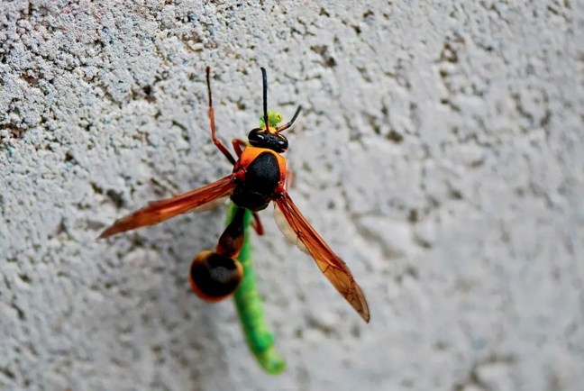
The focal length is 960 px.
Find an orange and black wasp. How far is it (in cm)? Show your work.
Position in the image: (251, 196)
Edge pixels: (210, 184), (369, 310)
Size in the image = √((369 − 210)² + (310 − 184)²) = 203 px
Real size ≈ 2.7 cm
Depth = focal length × real size ÷ size in the image = 960 × 2.7 ÷ 203 = 12.8 cm
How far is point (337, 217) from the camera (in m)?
0.144
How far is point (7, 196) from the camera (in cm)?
12.8
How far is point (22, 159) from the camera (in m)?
0.128
